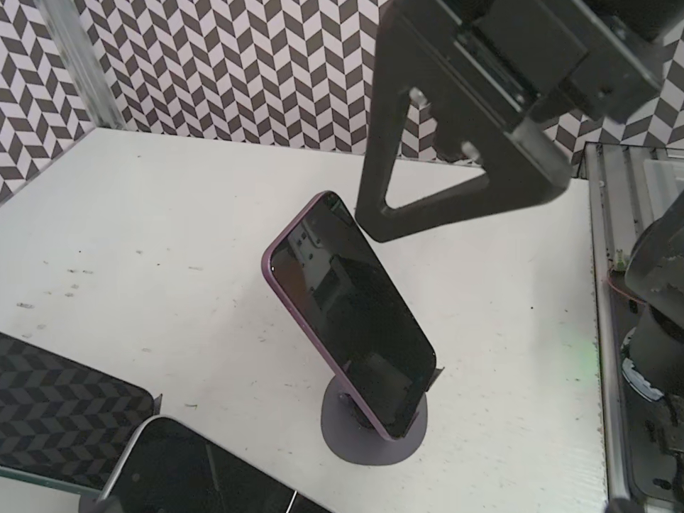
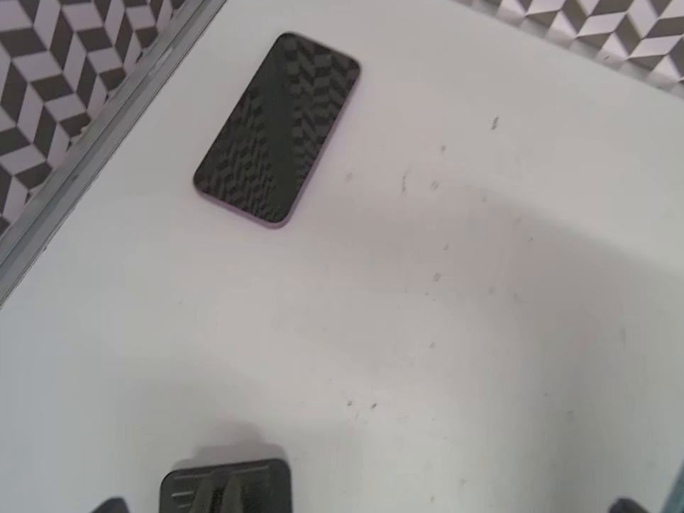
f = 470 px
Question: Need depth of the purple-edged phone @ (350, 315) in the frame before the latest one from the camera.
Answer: 291 mm.

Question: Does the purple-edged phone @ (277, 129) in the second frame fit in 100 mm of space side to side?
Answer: Yep.

